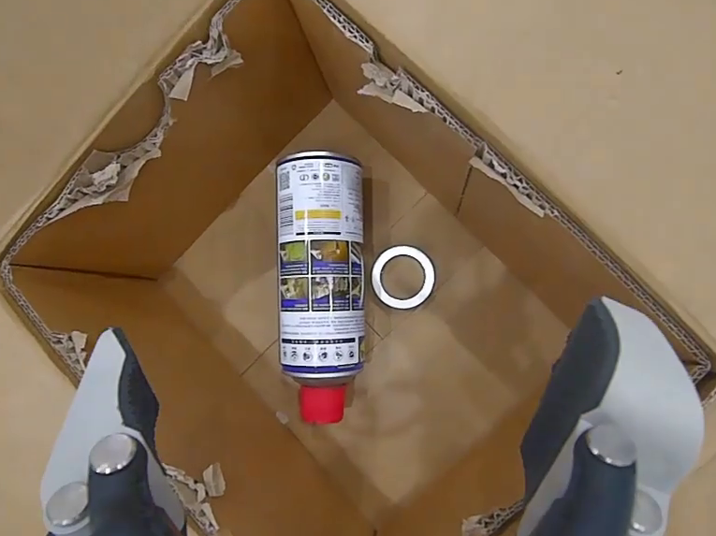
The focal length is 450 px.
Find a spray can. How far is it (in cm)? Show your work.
Position in the image: (318, 266)
Edge pixels: (318, 150), (324, 423)
Span in the image = sqrt((324 - 318)^2 + (423 - 150)^2) = 273 px
True span ≈ 19.9 cm
Distance = focal length * true span / span in the image = 450 * 19.9 / 273 = 32.8 cm
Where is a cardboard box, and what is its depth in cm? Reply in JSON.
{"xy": [579, 25], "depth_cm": 18.8}
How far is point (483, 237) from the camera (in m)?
0.339
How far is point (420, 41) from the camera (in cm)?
20.7
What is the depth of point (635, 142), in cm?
18.8
